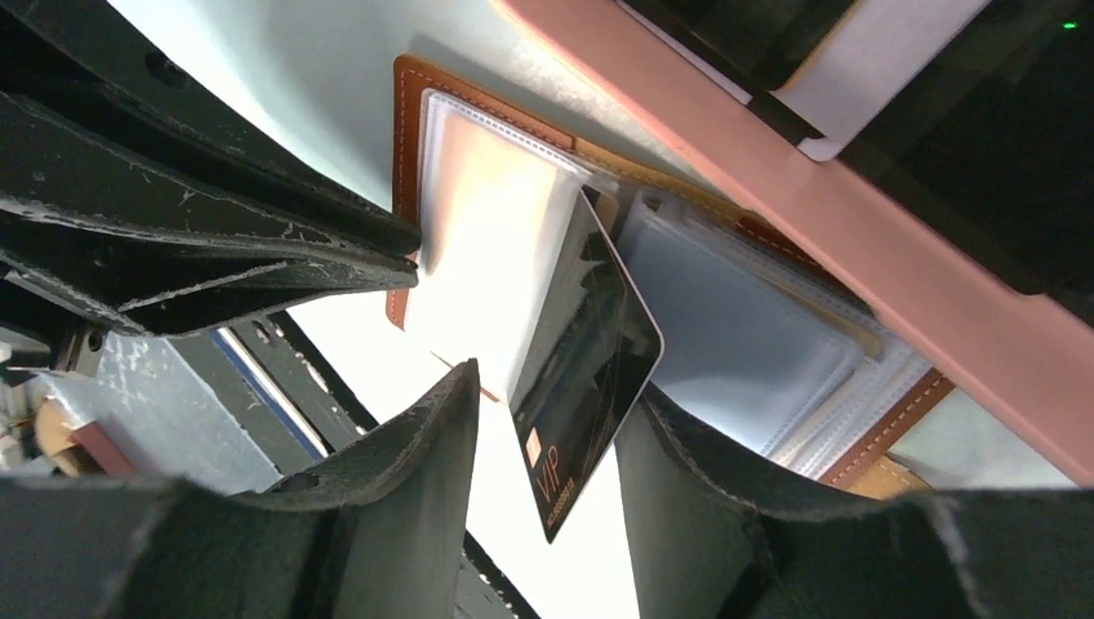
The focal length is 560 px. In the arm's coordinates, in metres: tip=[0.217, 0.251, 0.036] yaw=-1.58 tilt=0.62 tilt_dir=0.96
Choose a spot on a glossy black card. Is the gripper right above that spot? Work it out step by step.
Glossy black card: at (594, 351)
Spot straight below the gripper: (550, 367)
Gap right in the picture ≈ 0.016 m
Gap up in the picture ≈ 0.016 m
Picture right, in the arm's axes = (cos(yaw), sin(yaw)) = (cos(-1.58), sin(-1.58)) = (-0.009, -1.000)
Picture up, in the arm's axes = (-sin(yaw), cos(yaw)) = (1.000, -0.009)
Move = gap right × picture right + gap up × picture up = 0.016 × (-0.009, -1.000) + 0.016 × (1.000, -0.009) = (0.016, -0.016) m
Target = tip + move = (0.217, 0.251) + (0.016, -0.016) = (0.233, 0.235) m
Distance to move = √(0.016² + (-0.016)²) = 0.023 m
Lined up (within 0.02 m)? 0.023 ≥ 0.02, so no
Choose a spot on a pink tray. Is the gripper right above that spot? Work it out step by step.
Pink tray: at (1000, 338)
Spot straight below the gripper: (550, 367)
Gap right in the picture ≈ 0.088 m
Gap up in the picture ≈ 0.042 m
Picture right, in the arm's axes = (cos(yaw), sin(yaw)) = (cos(-1.58), sin(-1.58)) = (-0.009, -1.000)
Picture up, in the arm's axes = (-sin(yaw), cos(yaw)) = (1.000, -0.009)
Move = gap right × picture right + gap up × picture up = 0.088 × (-0.009, -1.000) + 0.042 × (1.000, -0.009) = (0.041, -0.088) m
Target = tip + move = (0.217, 0.251) + (0.041, -0.088) = (0.258, 0.163) m
Distance to move = √(0.041² + (-0.088)²) = 0.097 m
Lined up (within 0.02 m)? 0.097 ≥ 0.02, so no
